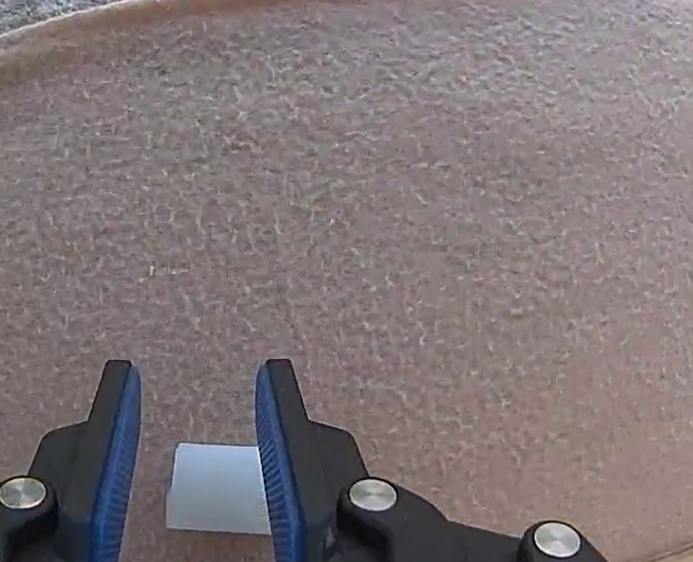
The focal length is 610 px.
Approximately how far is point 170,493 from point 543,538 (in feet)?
0.311

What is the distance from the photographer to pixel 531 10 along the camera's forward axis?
16.2 centimetres

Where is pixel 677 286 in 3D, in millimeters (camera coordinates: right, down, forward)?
(101, 4, 164)

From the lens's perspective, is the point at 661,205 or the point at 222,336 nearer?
the point at 222,336

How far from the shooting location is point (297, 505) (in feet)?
0.269

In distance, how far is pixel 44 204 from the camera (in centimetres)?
13.8

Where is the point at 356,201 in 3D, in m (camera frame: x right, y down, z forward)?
(0.003, -0.019, 0.150)

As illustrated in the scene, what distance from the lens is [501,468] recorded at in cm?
15.2

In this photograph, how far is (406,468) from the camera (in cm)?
14.8

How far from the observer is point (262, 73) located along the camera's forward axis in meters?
0.148

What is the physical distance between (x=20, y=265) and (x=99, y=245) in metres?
0.022

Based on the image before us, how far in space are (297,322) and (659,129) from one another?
12.4cm

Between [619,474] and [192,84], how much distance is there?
0.526 ft

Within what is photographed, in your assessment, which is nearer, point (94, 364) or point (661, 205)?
point (94, 364)

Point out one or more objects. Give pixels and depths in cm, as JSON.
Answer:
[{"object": "small white block", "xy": [209, 488], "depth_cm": 13.8}]

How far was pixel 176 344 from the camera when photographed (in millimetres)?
141

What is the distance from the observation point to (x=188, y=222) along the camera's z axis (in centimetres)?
14.3
